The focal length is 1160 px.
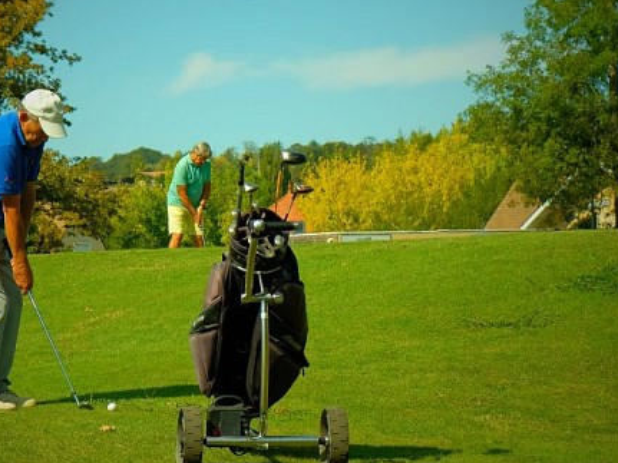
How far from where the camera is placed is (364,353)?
14.0 meters

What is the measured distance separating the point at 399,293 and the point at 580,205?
32.3m

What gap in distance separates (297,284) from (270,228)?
463mm

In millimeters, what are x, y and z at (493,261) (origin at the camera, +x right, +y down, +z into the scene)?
(2801, 454, 17820)

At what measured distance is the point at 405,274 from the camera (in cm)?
1770

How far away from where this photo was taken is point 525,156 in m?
46.5

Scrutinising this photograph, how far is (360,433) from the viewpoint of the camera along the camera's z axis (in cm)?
908

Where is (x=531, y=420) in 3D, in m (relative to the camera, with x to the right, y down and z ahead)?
(1.86, 1.58, 9.88)

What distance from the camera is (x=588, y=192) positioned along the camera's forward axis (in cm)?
4620

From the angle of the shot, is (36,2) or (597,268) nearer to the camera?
(597,268)

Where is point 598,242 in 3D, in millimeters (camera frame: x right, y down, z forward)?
(4453, 173, 18153)

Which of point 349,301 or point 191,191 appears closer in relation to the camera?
point 349,301

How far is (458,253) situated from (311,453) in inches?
417

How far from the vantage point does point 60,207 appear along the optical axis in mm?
42901

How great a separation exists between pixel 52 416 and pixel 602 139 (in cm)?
3837

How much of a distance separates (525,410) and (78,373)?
5.50 meters

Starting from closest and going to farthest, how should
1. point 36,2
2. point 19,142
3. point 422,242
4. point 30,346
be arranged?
point 19,142, point 30,346, point 422,242, point 36,2

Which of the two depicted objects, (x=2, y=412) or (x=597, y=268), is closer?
(x=2, y=412)

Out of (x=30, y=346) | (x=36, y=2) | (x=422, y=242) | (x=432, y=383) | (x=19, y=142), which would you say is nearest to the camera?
(x=19, y=142)

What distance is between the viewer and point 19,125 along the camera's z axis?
10061mm

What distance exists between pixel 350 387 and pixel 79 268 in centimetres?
983

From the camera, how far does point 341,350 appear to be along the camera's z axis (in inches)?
561

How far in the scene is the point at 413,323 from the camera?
15501mm
